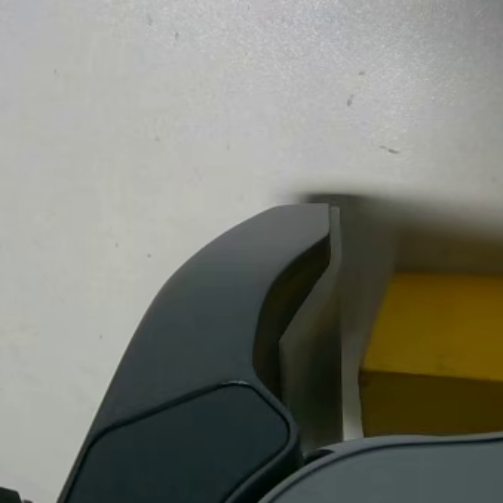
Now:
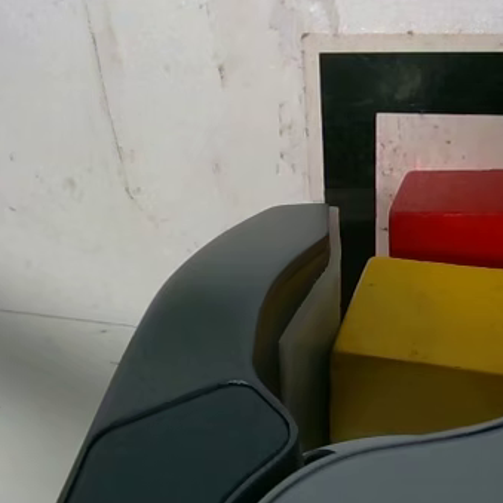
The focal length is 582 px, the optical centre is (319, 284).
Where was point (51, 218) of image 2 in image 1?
out of view
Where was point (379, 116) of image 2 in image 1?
out of view
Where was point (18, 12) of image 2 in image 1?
out of view
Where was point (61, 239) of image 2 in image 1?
out of view
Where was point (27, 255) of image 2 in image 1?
out of view
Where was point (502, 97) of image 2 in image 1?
out of view
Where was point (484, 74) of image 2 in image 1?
out of view
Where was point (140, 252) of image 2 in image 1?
out of view
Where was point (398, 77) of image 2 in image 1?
out of view
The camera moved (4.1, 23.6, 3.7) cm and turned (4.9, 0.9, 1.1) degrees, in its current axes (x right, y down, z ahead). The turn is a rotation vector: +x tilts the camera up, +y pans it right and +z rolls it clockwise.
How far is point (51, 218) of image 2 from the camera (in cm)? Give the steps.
Same point in image 1: out of view, so can't triangulate
Depth ≈ 23.7 cm
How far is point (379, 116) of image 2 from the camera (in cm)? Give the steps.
Same point in image 1: out of view, so can't triangulate
Depth ≈ 18.7 cm
